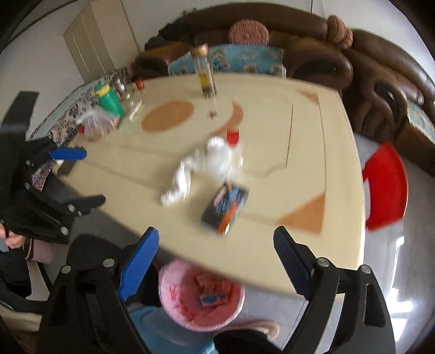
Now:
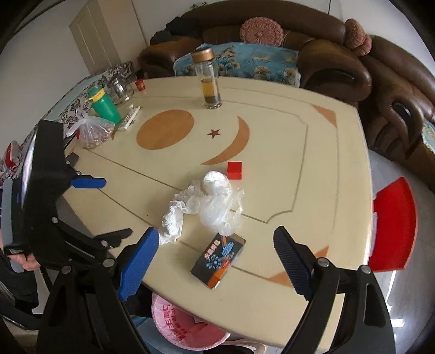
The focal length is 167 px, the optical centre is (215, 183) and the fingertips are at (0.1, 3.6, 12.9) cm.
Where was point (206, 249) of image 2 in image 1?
[214, 197]
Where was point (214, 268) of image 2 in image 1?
[223, 213]
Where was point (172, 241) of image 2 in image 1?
[181, 198]
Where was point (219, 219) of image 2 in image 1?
[224, 170]
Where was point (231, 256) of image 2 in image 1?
[237, 200]
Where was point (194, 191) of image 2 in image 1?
[199, 154]
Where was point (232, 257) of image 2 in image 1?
[238, 201]
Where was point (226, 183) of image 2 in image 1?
[227, 147]
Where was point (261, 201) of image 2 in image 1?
[258, 159]
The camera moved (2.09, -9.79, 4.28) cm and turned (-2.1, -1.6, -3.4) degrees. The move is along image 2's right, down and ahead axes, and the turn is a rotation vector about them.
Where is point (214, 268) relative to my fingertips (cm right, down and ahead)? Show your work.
Same point in image 1: (223, 213)
Lens distortion: too large to triangulate
Depth ≈ 24.8 cm
Right of the camera ≈ -0.2 cm
Down from the camera ≈ 13.7 cm
Offset = (right, down, depth) − fingertips = (-0.2, 13.7, 24.8) − (0.1, 3.6, 12.9) = (-0.3, 10.1, 11.9) cm
If I closed now, would that point be between the fingertips? no
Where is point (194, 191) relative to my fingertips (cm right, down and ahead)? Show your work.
Same point in image 1: (199, 154)
Lens distortion: small
Corrected for the turn = (199, 154) rotated by (2.1, 1.6, 3.4) degrees = (206, 147)
Parallax in y = 147 − 191 = -44 px
Pixels from centre = 147 − 183 = -36 px
Depth = (focal length × move down − pixels from centre × move ahead) ÷ parallax = (167 × (-9.79) − (-36) × 4.28) ÷ (-44) = (-1634.93 − (-154.08)) ÷ (-44) = -1480.85 ÷ (-44) = 33.7 cm
Right of the camera = (x − centre x) × depth ÷ focal length = (194 − 215) × 33.7 ÷ 167 = -4.2 cm
Down from the camera = (y − centre y) × depth ÷ focal length = (191 − 183) × 33.7 ÷ 167 = 1.6 cm
Offset = (right, down, depth) − fingertips = (-4.2, 1.6, 33.7) − (0.1, 3.6, 12.9) = (-4.3, -2.0, 20.8) cm
If I closed now, would that point be between the fingertips? no
